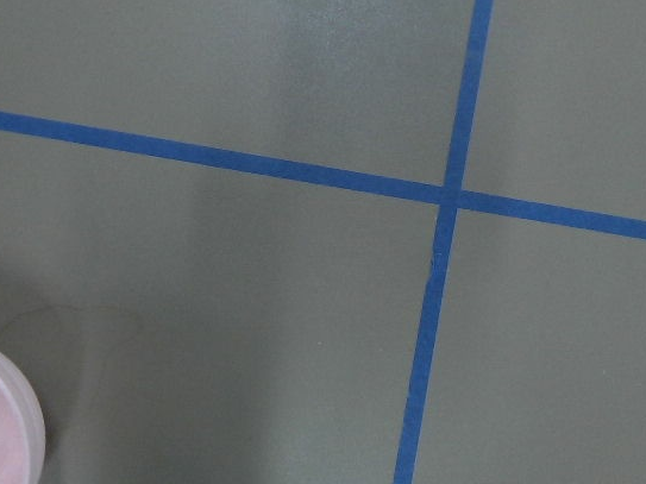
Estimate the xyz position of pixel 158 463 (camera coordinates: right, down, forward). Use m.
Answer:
(-0.089, 0.120, 0.294)

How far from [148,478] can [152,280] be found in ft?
0.353

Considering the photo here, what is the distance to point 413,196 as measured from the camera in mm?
301

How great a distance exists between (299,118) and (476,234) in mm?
116

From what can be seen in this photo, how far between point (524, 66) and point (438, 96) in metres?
0.050

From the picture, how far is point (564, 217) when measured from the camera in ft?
0.998

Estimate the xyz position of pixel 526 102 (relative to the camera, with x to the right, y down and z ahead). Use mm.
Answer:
(111, -76, 304)

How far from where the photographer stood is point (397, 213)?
301 millimetres

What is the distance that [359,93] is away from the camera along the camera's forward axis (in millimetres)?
301

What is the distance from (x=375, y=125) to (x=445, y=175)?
0.155 ft

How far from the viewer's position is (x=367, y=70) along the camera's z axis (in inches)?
11.87

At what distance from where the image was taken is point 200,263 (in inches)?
11.68

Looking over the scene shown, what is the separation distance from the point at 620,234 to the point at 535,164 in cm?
6.0

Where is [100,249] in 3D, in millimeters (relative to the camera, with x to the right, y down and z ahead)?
(-121, 4, 295)

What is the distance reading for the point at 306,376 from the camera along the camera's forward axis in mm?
298

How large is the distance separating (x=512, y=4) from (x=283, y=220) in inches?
6.82

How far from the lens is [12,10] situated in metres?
0.295

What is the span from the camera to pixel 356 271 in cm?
30.0
